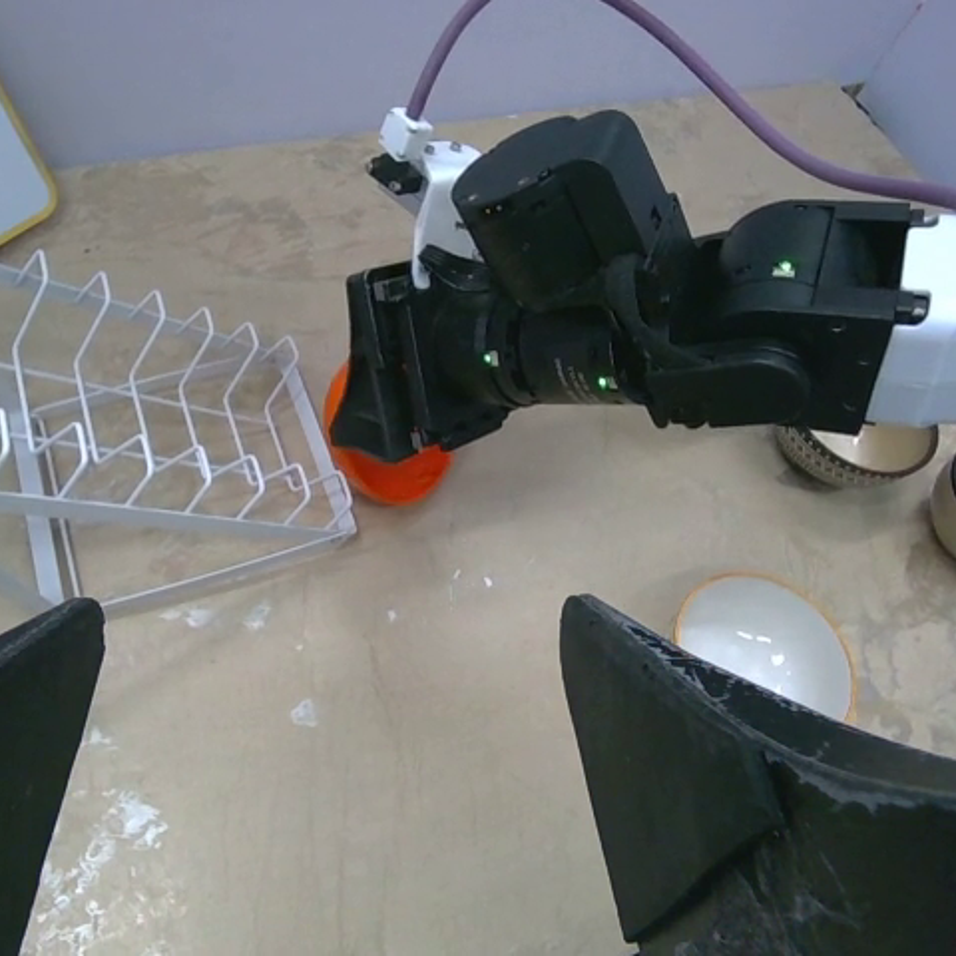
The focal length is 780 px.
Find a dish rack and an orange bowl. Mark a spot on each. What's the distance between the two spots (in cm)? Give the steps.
Dish rack: pixel (58, 407), depth ≈ 55.9 cm
Orange bowl: pixel (405, 482), depth ≈ 51.1 cm
Difference across the image ≈ 25.5 cm
Depth difference = 55.9 - 51.1 = 4.8 cm
Distance = √(difference across the image² + depth difference²) = √(25.5² + 4.8²) = 25.9 cm
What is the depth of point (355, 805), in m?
0.450
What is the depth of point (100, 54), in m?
0.622
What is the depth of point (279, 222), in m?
0.678
